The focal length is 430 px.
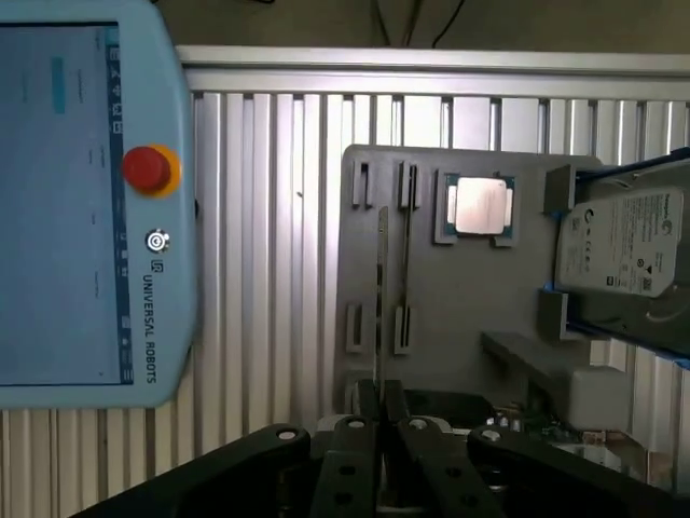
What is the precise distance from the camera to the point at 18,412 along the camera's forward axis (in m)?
0.344

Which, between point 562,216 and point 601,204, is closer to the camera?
point 601,204

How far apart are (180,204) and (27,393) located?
0.181 m

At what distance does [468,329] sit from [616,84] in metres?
0.233

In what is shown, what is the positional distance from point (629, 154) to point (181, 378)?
40.9cm

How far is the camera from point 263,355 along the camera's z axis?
34.6 cm

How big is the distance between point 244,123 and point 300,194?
7.4 cm

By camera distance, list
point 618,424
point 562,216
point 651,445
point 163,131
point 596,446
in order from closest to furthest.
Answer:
1. point 618,424
2. point 596,446
3. point 163,131
4. point 562,216
5. point 651,445

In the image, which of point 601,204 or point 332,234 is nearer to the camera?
point 601,204

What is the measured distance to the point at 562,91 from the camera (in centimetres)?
34.0

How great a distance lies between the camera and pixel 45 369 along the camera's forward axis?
12.29 inches

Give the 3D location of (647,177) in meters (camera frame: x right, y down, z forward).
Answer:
(0.173, -0.049, 0.239)

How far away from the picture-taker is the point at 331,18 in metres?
1.161

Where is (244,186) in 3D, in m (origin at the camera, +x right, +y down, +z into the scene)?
(-0.081, -0.063, 0.344)

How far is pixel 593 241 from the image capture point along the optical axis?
0.934 ft

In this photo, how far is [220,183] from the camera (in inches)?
13.50

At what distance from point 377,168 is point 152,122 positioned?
0.167m

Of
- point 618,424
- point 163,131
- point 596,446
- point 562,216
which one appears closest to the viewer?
point 618,424

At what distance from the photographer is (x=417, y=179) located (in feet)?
1.025

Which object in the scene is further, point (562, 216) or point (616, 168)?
point (562, 216)

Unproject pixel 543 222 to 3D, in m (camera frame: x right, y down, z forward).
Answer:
(0.159, -0.033, 0.336)

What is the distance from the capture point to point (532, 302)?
1.111ft

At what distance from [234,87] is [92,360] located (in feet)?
0.776
